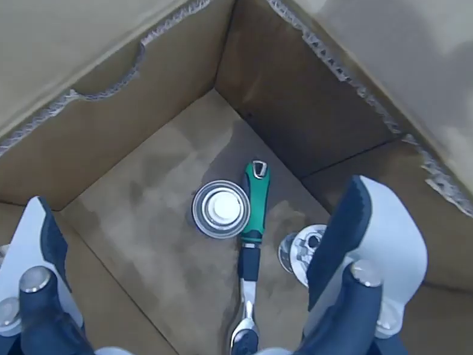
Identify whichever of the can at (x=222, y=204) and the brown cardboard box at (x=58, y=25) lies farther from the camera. the can
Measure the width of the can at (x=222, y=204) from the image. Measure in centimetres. That'd be about 5.7 centimetres.
